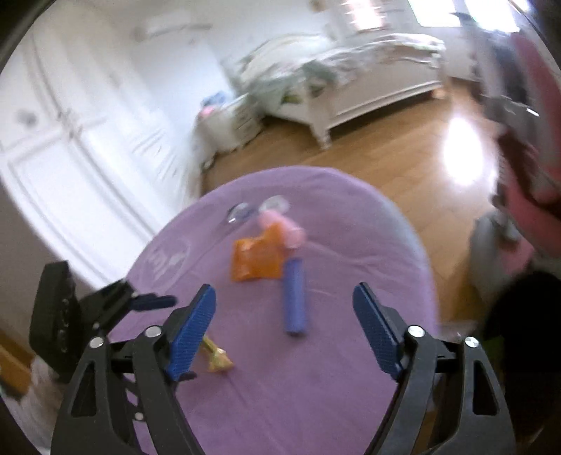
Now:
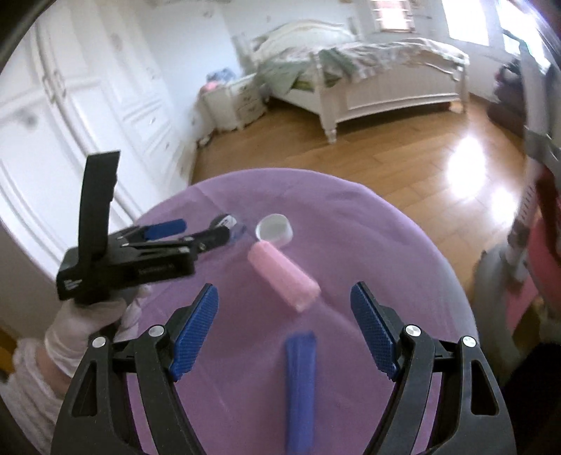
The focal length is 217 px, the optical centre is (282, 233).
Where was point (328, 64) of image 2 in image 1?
[311, 75]
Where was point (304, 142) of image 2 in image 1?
[301, 152]
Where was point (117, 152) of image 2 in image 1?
moved
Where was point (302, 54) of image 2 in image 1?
[286, 69]
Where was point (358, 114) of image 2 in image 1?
[346, 118]
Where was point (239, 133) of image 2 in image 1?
[239, 153]
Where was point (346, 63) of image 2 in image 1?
[328, 72]
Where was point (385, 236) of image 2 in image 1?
[343, 193]
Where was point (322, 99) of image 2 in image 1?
[310, 109]
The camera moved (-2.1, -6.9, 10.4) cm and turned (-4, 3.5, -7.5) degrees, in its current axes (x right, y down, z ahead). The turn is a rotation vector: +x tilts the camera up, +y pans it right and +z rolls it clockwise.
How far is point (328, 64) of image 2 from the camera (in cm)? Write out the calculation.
Same point in image 1: (311, 75)
Lens distortion: too large to triangulate
Depth ~ 111.7 cm
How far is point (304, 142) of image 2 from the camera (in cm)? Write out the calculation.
Same point in image 1: (301, 152)
Lens distortion: too large to triangulate
Depth ~ 167.2 cm
